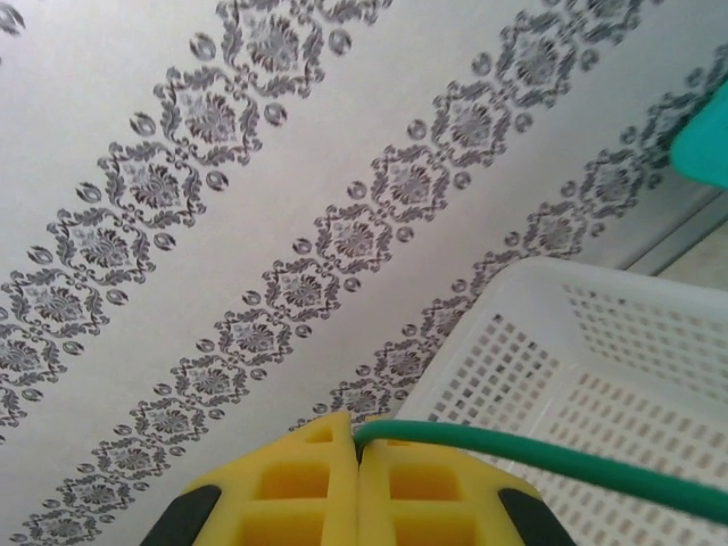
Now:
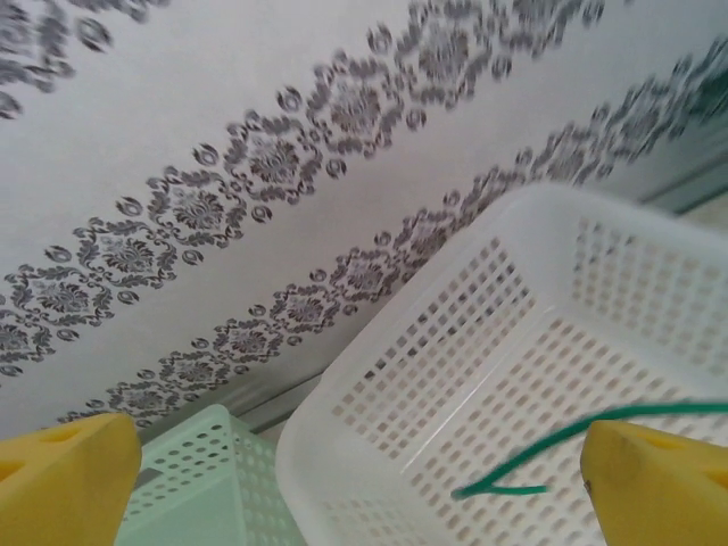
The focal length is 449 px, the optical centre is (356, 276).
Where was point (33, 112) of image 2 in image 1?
[135, 296]
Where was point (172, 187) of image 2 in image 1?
[232, 325]
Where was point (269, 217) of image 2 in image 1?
[309, 333]
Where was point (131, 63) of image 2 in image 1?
[190, 251]
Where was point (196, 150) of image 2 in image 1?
[244, 296]
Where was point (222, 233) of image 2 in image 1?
[276, 352]
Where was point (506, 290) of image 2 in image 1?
[524, 356]
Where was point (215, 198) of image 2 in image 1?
[265, 327]
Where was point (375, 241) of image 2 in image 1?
[404, 333]
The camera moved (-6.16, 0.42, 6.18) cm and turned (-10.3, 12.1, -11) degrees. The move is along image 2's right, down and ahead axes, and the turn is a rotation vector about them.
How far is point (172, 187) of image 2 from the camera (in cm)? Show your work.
Same point in image 1: (232, 325)
Lens distortion: small
With the camera's turn undone = (232, 325) rotated by (10.3, -12.1, 11) degrees = (122, 208)
Parallax in x = 122 - 172 = -50 px
Pixels from centre = 122 - 356 = -234 px
Depth = (focal length * move right - pixels from centre * move ahead) / parallax = (449 * (-6.16) - (-234) * 6.18) / (-50) = (-2765.84 - (-1446.12)) / (-50) = -1319.72 / (-50) = 26.4 cm
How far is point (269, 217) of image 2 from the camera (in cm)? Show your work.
Same point in image 1: (309, 333)
Lens distortion: small
With the camera's turn undone = (309, 333) rotated by (10.3, -12.1, 11) degrees = (208, 233)
Parallax in x = 208 - 269 = -61 px
Pixels from centre = 208 - 356 = -148 px
Depth = (focal length * move right - pixels from centre * move ahead) / parallax = (449 * (-6.16) - (-148) * 6.18) / (-61) = (-2765.84 - (-914.64)) / (-61) = -1851.2 / (-61) = 30.3 cm
